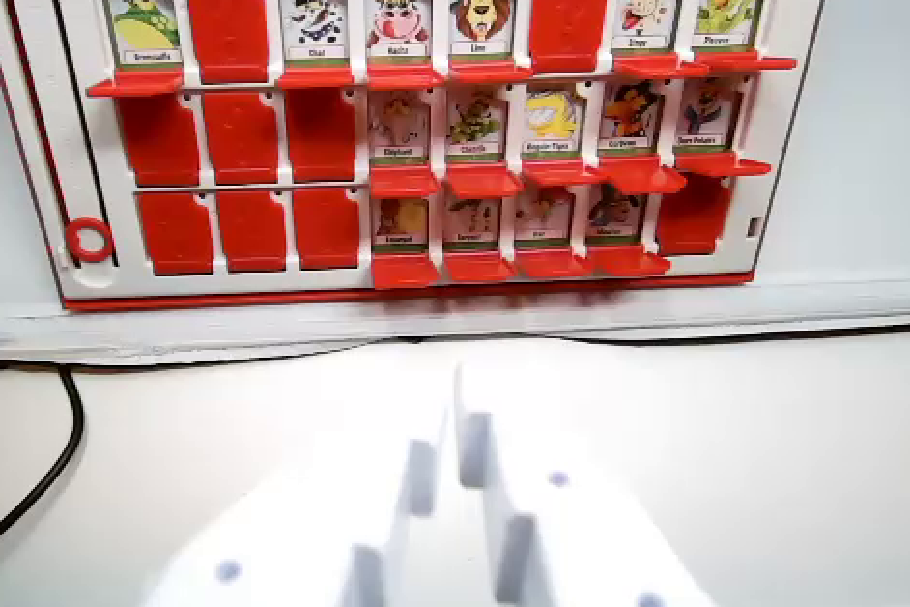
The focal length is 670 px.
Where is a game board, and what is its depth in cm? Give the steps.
Position in the image: (47, 107)
Opposite edges: (4, 93), (798, 93)
Size in pixels = 798 − 4 = 794 px
Physical size ≈ 31.1 cm
Distance = focal length × physical size ÷ size in pixels = 670 × 31.1 ÷ 794 = 26.2 cm
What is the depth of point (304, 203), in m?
0.281
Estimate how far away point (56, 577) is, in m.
0.269
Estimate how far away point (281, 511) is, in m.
0.069
